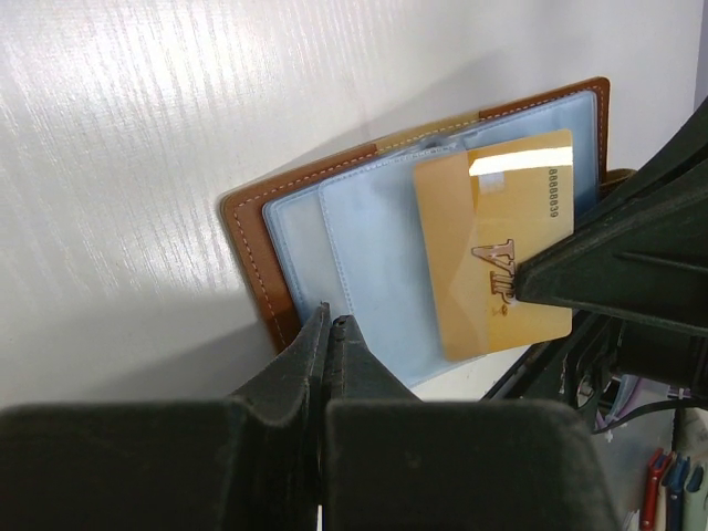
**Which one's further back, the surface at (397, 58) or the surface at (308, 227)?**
surface at (397, 58)

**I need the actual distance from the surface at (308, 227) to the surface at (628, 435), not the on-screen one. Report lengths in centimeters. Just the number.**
56.2

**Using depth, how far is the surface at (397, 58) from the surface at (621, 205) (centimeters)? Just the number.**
10.0

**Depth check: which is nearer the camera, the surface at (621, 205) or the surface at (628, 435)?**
surface at (621, 205)

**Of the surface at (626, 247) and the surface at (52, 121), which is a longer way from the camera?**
surface at (626, 247)

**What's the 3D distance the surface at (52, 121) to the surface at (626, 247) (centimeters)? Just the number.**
17.6

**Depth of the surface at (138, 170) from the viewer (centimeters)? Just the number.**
11.2

